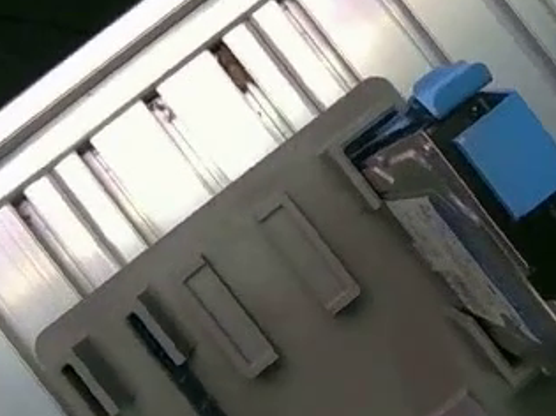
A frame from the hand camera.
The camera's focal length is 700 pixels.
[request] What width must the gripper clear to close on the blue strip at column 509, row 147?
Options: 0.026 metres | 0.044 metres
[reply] 0.026 metres
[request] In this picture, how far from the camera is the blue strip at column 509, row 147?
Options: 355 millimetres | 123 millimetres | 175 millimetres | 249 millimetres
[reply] 175 millimetres
